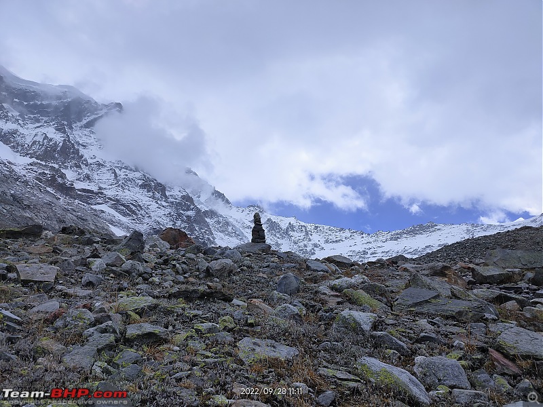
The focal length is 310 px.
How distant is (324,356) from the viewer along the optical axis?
19.9 feet

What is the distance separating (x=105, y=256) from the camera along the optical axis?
12695mm

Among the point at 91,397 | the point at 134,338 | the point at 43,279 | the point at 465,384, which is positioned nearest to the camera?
the point at 91,397

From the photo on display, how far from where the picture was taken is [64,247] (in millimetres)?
15164

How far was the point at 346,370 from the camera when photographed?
5539mm

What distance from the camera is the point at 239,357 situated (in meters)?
5.66

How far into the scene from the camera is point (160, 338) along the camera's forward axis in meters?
6.10

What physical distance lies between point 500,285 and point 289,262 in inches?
409

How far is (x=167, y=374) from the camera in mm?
4852

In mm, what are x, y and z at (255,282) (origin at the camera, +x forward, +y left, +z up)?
(12625, 653, -3238)

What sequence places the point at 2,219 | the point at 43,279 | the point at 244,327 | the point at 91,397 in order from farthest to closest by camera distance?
the point at 2,219, the point at 43,279, the point at 244,327, the point at 91,397

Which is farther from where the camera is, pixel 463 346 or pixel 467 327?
pixel 467 327

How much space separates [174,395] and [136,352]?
4.97 feet

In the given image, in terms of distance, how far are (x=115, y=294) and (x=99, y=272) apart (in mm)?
2634

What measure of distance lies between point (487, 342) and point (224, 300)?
6.64 m

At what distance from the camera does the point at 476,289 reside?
12.2m

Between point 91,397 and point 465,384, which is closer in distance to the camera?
point 91,397

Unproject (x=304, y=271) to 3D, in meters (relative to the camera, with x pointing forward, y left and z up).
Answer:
(15.55, -1.66, -3.44)

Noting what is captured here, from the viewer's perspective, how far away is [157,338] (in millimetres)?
6094

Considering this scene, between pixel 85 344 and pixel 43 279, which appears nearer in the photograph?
pixel 85 344

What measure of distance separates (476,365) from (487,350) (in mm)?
653

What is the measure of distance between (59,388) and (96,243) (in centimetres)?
1568

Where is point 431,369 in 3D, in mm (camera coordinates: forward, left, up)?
(5453, -2827, -2935)
